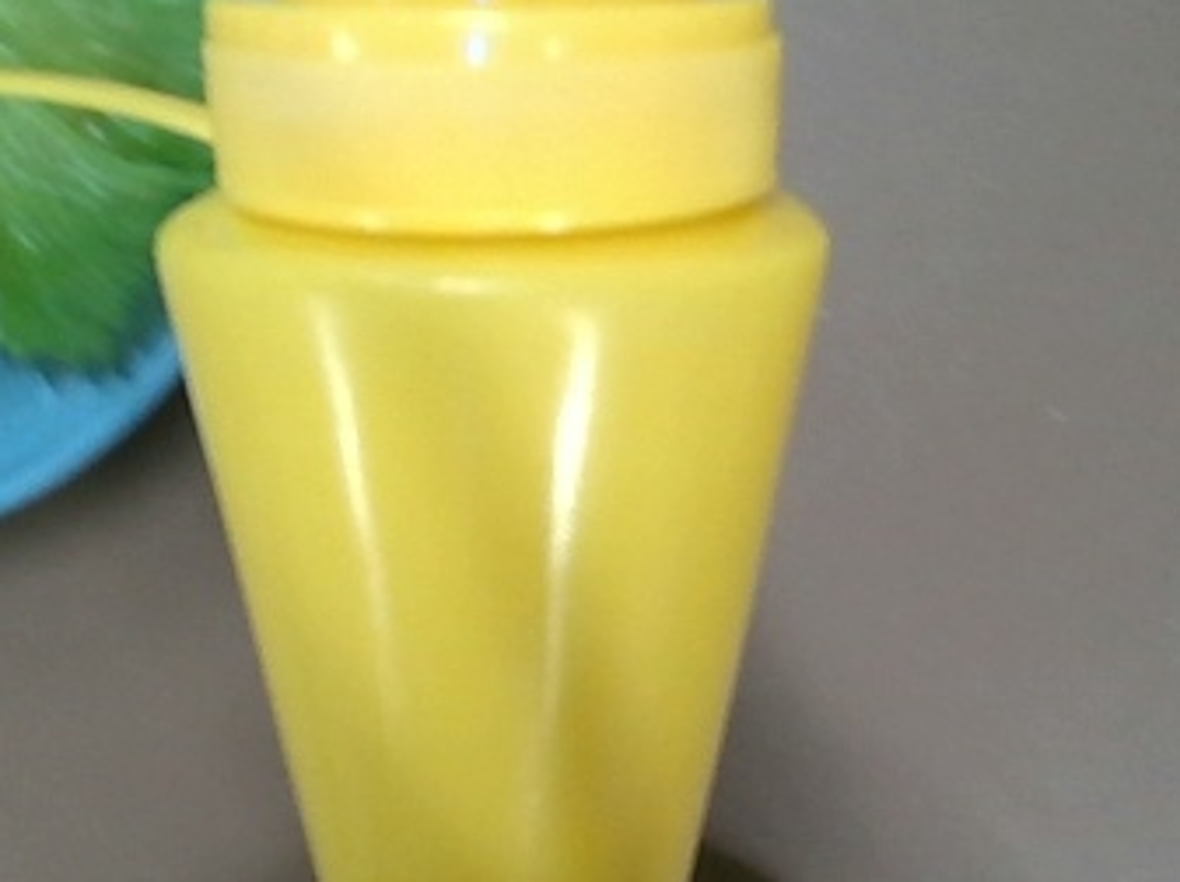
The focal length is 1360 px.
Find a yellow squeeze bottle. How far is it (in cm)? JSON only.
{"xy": [495, 271], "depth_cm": 6.9}
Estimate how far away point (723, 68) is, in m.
0.074
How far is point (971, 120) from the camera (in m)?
0.280
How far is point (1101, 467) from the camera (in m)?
0.290
